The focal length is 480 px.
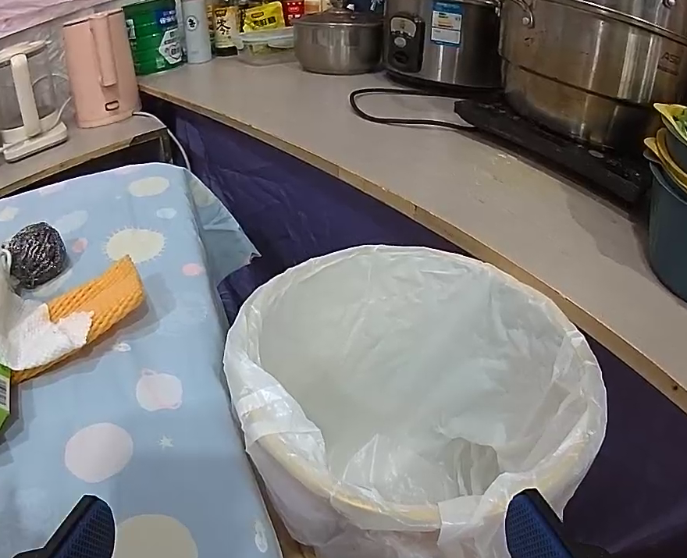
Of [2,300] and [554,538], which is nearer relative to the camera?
[554,538]

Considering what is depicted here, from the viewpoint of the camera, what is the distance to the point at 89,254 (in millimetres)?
440

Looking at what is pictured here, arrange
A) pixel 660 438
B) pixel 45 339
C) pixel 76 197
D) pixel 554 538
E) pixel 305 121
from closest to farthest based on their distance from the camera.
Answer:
pixel 554 538
pixel 45 339
pixel 660 438
pixel 76 197
pixel 305 121

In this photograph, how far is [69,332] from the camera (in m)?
0.32

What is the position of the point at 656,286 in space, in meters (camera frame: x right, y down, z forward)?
(0.287, -0.006, 0.379)

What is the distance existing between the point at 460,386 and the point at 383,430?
0.10 metres

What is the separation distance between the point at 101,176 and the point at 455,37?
0.58 m

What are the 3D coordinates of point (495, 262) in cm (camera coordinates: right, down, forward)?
(12.9, -1.7, 39.9)

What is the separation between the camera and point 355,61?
87.5 centimetres

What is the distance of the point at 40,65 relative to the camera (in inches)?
29.35

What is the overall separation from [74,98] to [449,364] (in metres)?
0.90

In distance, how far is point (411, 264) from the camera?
16.32 inches

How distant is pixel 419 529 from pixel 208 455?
0.462ft

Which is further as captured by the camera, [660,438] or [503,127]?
[503,127]

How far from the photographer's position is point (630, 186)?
1.492ft

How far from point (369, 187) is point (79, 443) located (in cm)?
36.1

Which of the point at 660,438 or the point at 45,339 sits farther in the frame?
the point at 660,438

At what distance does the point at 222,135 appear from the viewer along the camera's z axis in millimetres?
863

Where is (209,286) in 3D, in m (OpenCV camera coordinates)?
(-0.118, 0.005, 0.420)

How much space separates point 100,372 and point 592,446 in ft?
1.12

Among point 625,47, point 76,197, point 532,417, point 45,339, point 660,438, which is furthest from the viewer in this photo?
point 76,197

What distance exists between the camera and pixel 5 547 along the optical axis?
0.20 m

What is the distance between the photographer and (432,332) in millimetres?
444
